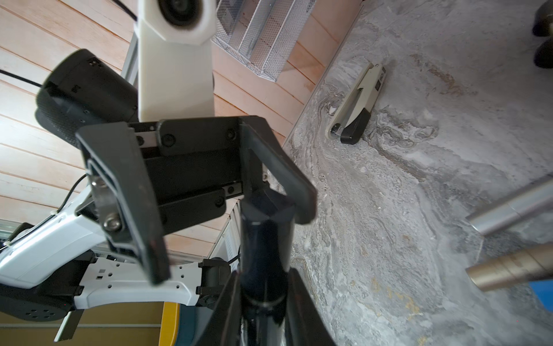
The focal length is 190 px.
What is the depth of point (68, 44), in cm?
41.5
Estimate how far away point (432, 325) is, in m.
0.21
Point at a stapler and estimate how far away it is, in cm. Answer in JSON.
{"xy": [348, 123], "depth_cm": 36.7}
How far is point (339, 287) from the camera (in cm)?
30.8
